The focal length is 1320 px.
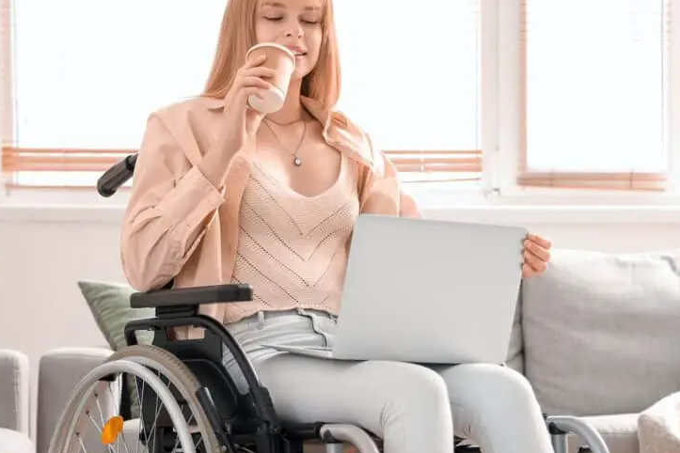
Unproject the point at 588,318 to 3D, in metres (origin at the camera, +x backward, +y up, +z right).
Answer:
(-3.18, -0.22, 0.60)

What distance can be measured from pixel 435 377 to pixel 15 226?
225 cm

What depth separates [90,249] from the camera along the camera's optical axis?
12.2 ft

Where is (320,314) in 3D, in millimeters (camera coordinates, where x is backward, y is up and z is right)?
(-2035, -135, -30)

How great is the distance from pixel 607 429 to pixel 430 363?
37.3 inches

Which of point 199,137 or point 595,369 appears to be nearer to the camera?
point 199,137

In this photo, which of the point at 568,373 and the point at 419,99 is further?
the point at 419,99

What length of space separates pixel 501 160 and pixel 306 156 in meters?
1.79

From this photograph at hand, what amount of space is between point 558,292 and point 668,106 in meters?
1.00

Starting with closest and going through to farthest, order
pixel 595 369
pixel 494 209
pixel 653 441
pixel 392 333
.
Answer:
pixel 392 333
pixel 653 441
pixel 595 369
pixel 494 209

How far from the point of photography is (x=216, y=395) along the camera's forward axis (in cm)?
186

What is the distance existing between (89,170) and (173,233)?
78.4 inches

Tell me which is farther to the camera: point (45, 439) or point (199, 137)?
point (45, 439)

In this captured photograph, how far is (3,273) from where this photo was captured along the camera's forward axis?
3.71 meters

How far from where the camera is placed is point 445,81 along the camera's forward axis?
398 cm

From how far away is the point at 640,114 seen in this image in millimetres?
3961

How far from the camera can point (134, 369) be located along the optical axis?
1859 millimetres

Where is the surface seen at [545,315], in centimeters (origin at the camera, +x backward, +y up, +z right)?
(-321, -21, 50)

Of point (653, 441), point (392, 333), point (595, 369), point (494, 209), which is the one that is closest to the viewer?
point (392, 333)

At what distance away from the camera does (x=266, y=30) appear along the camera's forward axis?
7.01ft

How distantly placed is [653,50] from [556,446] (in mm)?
2231

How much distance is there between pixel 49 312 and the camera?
12.2 feet

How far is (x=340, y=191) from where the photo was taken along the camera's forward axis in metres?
2.17
